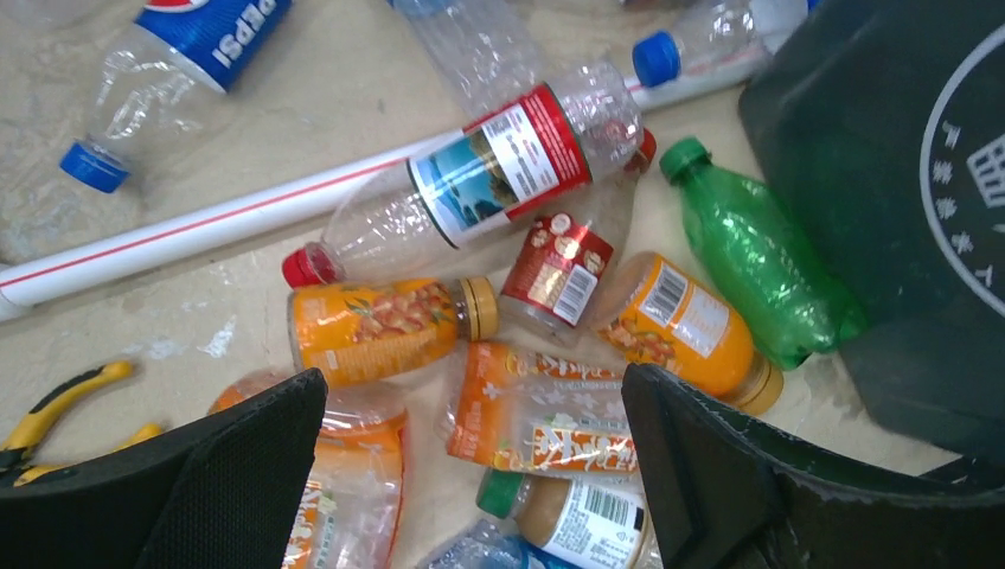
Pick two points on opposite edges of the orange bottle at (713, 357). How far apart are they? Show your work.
Physical span ≈ 12.3 cm
Edges: (611, 284), (774, 401)
Span in the image = sqrt((774 - 611)^2 + (401 - 284)^2) = 201 px
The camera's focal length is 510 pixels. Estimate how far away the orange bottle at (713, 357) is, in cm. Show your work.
Distance from the camera = focal length * physical span / span in the image = 510 * 12.3 / 201 = 31.2 cm
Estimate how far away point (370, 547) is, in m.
0.277
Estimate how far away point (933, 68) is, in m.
0.214
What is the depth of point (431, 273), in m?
0.345
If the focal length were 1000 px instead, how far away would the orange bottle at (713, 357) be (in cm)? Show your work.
Distance from the camera = focal length * physical span / span in the image = 1000 * 12.3 / 201 = 61.2 cm
